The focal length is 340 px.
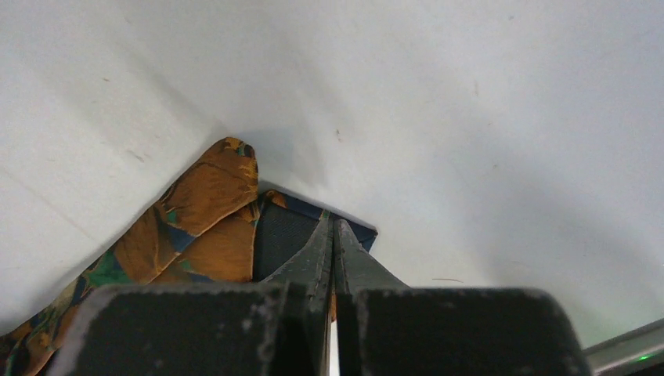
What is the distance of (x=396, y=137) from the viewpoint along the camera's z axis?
0.149 m

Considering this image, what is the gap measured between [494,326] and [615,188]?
0.505 ft

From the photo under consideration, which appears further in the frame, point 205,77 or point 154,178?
point 154,178

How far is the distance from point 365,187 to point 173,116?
98 millimetres

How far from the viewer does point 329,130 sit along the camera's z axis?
0.498 ft

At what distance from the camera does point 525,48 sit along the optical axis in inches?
5.05

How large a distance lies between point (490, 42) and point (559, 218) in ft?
0.278

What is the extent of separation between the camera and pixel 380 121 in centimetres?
14.7

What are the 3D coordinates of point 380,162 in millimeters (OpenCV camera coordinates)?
(21, -12, 154)

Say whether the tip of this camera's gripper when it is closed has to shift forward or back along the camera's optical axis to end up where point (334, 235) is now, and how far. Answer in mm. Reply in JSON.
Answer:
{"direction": "back", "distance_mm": 25}

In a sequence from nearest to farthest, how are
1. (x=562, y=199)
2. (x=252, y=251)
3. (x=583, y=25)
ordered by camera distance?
(x=583, y=25)
(x=562, y=199)
(x=252, y=251)

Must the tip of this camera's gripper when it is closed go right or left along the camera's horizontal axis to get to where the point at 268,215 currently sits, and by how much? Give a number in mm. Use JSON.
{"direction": "left", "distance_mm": 32}

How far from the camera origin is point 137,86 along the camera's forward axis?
0.157 m

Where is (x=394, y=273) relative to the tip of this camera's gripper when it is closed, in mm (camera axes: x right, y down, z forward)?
(32, 27, 27)

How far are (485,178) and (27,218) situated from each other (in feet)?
0.843

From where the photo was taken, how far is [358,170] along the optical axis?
0.157m

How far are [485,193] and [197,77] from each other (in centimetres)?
14.1

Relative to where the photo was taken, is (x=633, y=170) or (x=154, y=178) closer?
(x=633, y=170)

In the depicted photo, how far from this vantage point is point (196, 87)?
15.3 centimetres

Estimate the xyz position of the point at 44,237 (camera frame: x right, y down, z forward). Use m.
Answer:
(-0.177, 0.030, 0.203)

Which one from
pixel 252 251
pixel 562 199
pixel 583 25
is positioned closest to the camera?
pixel 583 25

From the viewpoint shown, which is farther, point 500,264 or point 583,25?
point 500,264

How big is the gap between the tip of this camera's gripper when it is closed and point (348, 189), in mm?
22

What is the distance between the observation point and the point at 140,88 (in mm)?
158

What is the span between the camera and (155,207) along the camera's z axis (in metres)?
0.176

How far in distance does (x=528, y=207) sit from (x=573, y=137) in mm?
34

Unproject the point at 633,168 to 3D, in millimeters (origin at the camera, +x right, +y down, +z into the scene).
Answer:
(124, -8, 139)
